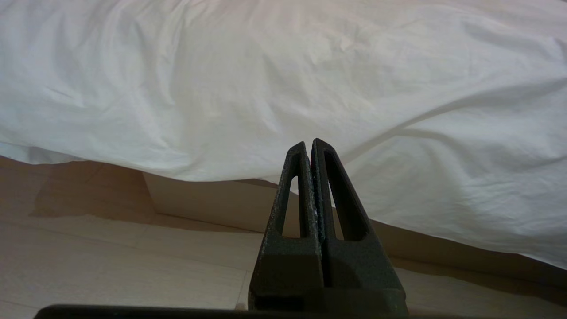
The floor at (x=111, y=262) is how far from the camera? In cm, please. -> roughly 82.6 centimetres
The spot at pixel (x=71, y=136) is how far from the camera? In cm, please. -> roughly 48.8 centimetres
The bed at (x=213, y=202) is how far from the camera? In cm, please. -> roughly 84.8 centimetres
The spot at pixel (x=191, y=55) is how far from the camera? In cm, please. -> roughly 49.7 centimetres
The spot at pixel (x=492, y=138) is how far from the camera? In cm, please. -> roughly 44.2 centimetres
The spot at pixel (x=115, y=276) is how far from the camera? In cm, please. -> roughly 79.9 centimetres
